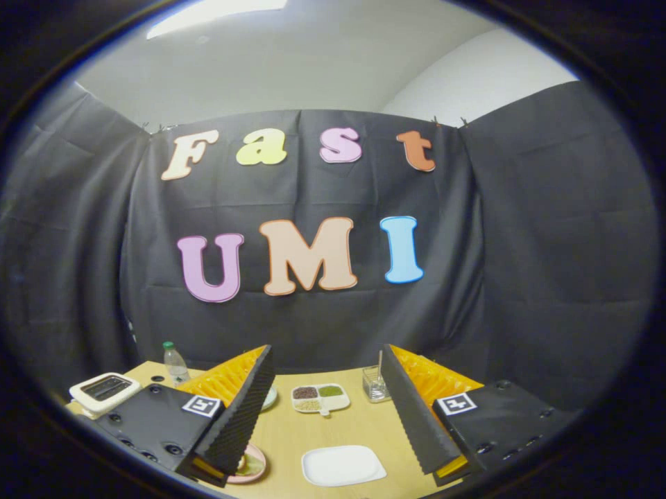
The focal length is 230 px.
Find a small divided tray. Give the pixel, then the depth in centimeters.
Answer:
[320, 400], 51.9 centimeters

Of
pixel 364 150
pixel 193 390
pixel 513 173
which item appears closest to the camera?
pixel 193 390

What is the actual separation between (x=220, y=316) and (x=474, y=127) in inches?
66.61

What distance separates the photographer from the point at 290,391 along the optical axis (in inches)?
23.31

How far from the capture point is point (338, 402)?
507 millimetres

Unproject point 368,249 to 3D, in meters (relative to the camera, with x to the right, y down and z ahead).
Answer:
(0.149, 0.001, 0.939)

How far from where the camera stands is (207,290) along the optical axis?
84.1cm

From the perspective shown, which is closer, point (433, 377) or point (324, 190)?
point (433, 377)

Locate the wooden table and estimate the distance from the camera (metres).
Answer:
[362, 427], 0.384 metres

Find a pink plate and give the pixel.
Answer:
(251, 465)

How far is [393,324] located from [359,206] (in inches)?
23.23

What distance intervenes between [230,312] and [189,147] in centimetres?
100.6

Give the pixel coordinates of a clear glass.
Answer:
(376, 384)

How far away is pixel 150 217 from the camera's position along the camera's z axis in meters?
0.833

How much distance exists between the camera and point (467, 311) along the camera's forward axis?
33.91 inches

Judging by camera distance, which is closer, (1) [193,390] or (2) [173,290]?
(1) [193,390]

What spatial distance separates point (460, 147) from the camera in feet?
3.320

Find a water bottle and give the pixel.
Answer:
(176, 364)

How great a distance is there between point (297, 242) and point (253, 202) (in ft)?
0.924

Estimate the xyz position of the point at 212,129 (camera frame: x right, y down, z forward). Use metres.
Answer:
(-0.670, -0.781, 0.970)

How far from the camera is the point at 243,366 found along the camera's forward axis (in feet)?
0.336

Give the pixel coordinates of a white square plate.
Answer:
[343,465]

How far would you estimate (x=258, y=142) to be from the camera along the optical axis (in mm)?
975
